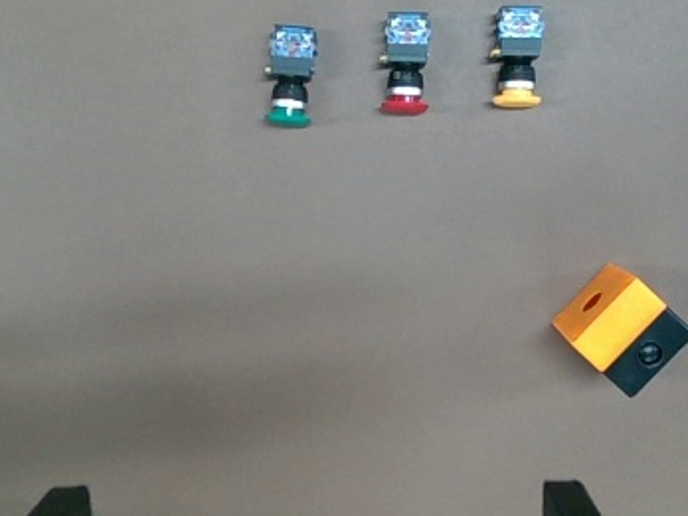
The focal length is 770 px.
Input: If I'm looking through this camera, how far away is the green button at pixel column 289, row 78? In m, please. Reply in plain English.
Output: The estimated depth of the green button at pixel column 289, row 78 from the camera is 0.619 m.
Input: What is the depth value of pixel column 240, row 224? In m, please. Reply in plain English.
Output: From the lens, pixel column 240, row 224 is about 0.660 m away.
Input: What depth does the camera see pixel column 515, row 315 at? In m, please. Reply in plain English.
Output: The distance between the lens and pixel column 515, row 315 is 0.659 m.
